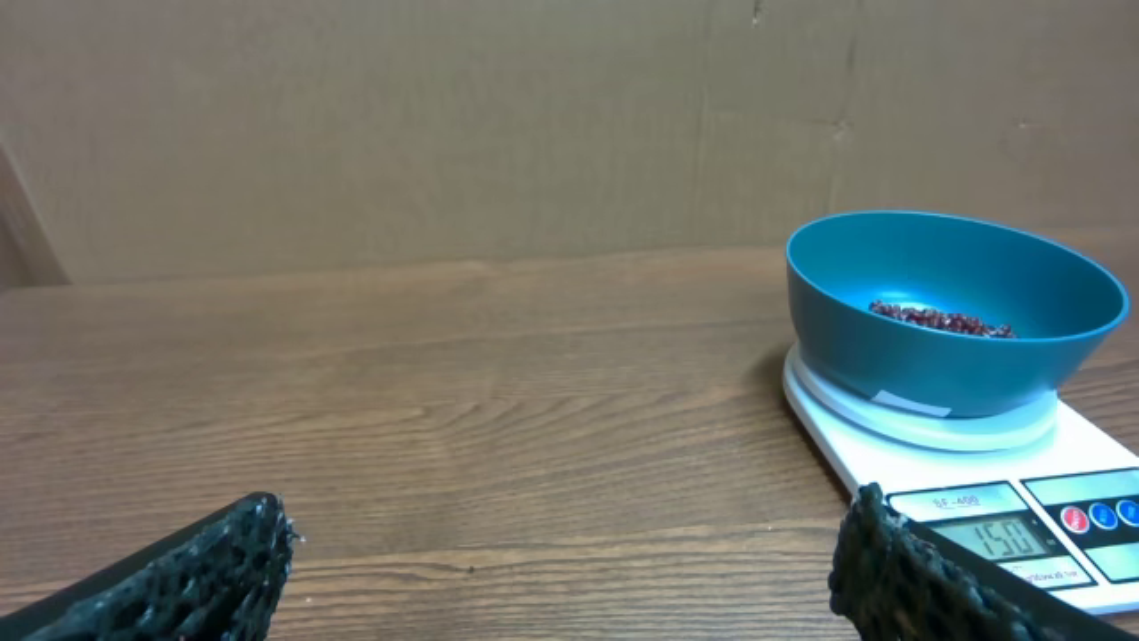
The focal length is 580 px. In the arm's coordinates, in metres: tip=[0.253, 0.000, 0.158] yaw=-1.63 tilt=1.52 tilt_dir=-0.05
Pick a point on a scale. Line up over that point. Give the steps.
Scale: at (997, 508)
Where the gripper would land: below the picture
Offset right in the picture: about 0.205 m
Offset up in the picture: about 0.135 m
Picture right, in the arm's axes = (cos(yaw), sin(yaw)) = (cos(-1.63), sin(-1.63)) = (-0.059, -0.998)
Picture up, in the arm's axes = (-sin(yaw), cos(yaw)) = (0.998, -0.059)
Move = offset right * picture right + offset up * picture up = 0.205 * (-0.059, -0.998) + 0.135 * (0.998, -0.059) = (0.123, -0.213) m
New position = tip + move = (0.253, 0.000) + (0.123, -0.213) = (0.376, -0.213) m
Length of the move = sqrt(0.123^2 + (-0.213)^2) = 0.246 m
Lined up before moving (within 0.02 m)? 0.246 >= 0.02, so no
